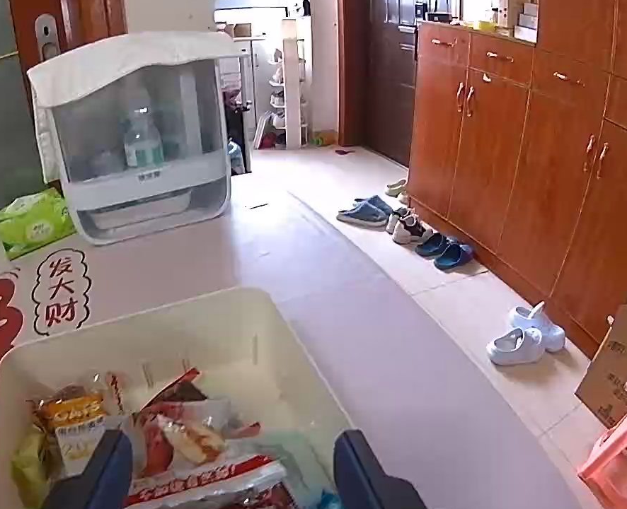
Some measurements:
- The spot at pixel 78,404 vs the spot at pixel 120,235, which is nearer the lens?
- The spot at pixel 78,404.
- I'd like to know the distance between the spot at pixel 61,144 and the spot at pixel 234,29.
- About 2.832 meters.
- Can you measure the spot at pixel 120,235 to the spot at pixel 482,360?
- About 1.286 meters.
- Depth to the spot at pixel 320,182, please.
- About 2.685 meters.
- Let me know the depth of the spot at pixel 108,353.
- About 0.336 meters.
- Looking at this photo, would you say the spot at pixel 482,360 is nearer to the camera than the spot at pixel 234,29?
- Yep.
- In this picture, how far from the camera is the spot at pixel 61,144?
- About 0.495 meters.
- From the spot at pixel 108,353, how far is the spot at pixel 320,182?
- About 2.419 meters.
